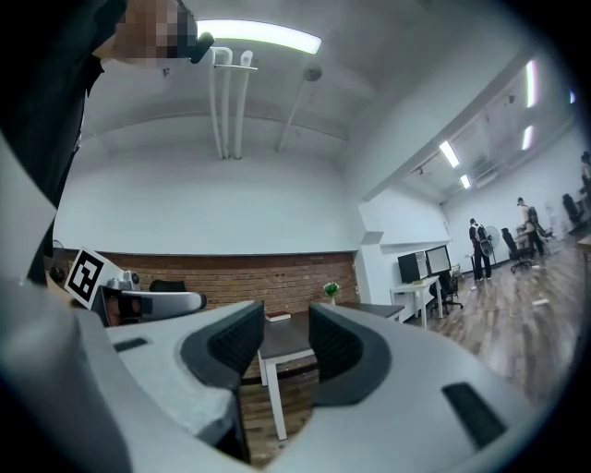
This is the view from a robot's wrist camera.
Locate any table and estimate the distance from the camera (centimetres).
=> <291, 335>, 83cm
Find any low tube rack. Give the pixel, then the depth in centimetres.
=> No low tube rack in view, so I can't say.
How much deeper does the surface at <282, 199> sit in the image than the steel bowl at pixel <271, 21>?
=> I can't spot any steel bowl.
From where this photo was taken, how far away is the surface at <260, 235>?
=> 149cm or so.
